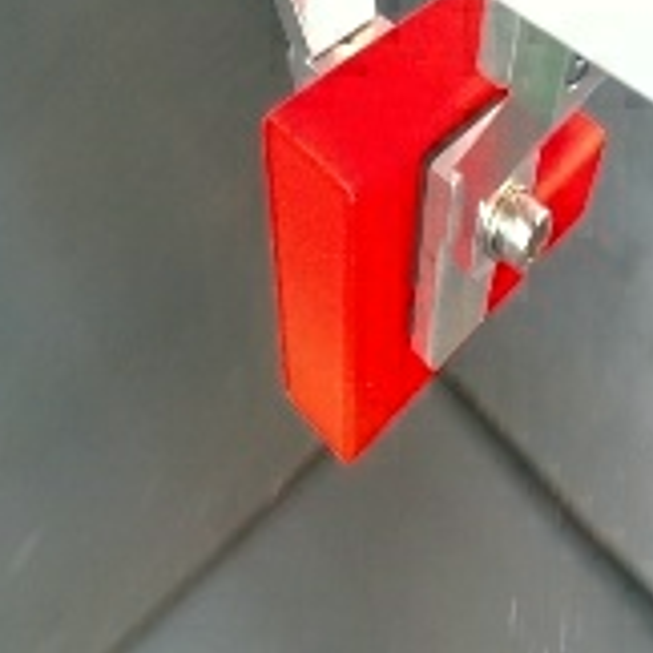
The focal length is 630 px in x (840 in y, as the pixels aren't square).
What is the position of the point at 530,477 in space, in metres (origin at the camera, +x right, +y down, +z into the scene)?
(0.107, 0.060, 0.323)

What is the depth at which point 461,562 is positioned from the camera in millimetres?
299

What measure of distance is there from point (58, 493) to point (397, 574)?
152mm

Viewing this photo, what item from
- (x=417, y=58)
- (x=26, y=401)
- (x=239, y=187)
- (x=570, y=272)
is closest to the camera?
(x=417, y=58)

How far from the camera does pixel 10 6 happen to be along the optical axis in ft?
0.794

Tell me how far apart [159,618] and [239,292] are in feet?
0.384

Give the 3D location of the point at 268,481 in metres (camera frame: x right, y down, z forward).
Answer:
(-0.028, 0.057, 0.304)

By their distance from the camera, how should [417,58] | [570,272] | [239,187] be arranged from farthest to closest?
[570,272]
[239,187]
[417,58]

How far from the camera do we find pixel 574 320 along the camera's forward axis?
311 mm

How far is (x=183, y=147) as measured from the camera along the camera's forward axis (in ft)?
0.907

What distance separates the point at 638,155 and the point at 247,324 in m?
0.197

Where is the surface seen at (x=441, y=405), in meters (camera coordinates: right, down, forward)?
(0.063, 0.033, 0.344)

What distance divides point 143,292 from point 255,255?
0.054 m

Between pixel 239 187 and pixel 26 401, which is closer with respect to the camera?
pixel 26 401

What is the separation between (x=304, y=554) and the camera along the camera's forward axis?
0.299 meters

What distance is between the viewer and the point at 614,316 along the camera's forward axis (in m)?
0.302

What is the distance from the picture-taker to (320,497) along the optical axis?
31.3 centimetres

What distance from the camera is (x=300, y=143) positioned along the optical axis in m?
0.119

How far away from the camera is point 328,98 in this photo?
0.411 feet

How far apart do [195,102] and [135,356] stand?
0.085m

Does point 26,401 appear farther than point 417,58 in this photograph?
Yes

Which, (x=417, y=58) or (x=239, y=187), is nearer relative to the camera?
(x=417, y=58)

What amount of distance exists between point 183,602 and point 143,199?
0.135 metres
